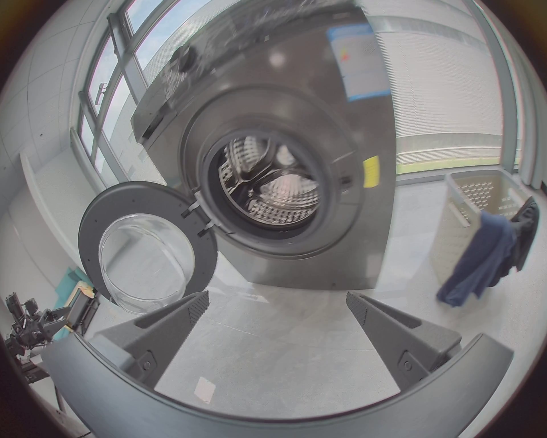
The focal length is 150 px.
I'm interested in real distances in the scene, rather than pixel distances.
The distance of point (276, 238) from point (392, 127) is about 375 millimeters.
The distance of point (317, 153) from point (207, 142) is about 225 millimeters.
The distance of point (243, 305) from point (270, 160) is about 660 millimeters.
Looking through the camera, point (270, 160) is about 571 millimeters away.
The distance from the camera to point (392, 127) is 165 millimeters.
